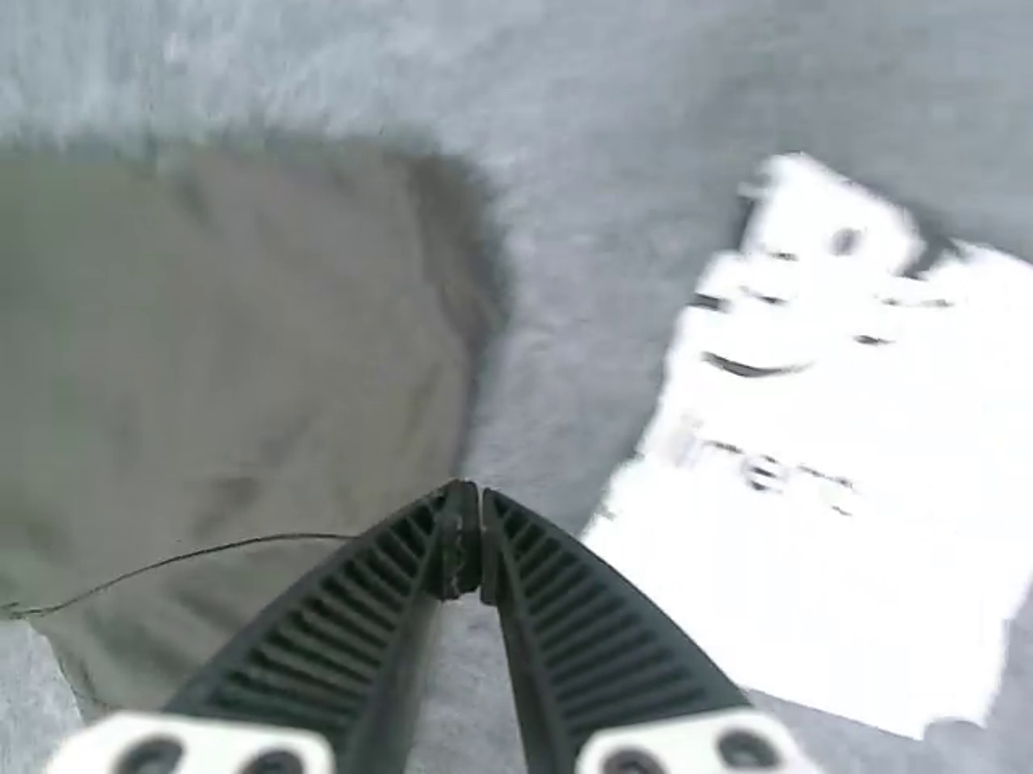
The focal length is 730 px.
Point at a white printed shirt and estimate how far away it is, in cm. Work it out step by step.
Location: (840, 484)
Edges: (756, 690), (953, 241)
Size in pixels = √((953 − 756)² + (690 − 241)²) = 490 px
Physical size ≈ 16.4 cm
Depth = focal length × physical size / size in pixels = 730 × 16.4 / 490 = 24.4 cm
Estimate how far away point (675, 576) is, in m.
0.242
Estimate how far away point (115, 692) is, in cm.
26.4
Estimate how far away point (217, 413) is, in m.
0.250
